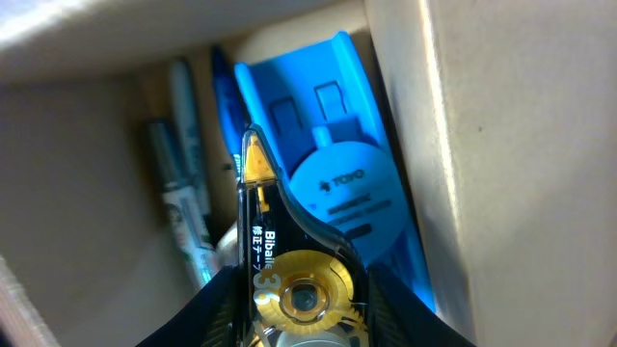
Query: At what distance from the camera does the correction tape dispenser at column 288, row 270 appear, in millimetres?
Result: The correction tape dispenser at column 288, row 270 sits about 81 millimetres away.
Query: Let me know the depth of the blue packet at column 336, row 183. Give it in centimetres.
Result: That's 13.2 centimetres.
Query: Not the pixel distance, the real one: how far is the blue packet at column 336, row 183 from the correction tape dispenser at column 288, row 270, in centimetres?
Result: Estimated: 5.8 centimetres.
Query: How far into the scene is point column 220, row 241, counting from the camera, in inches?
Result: I'd say 7.0 inches.
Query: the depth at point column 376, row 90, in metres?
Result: I'd estimate 0.156 metres.
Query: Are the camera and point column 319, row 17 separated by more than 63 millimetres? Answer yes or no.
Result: yes
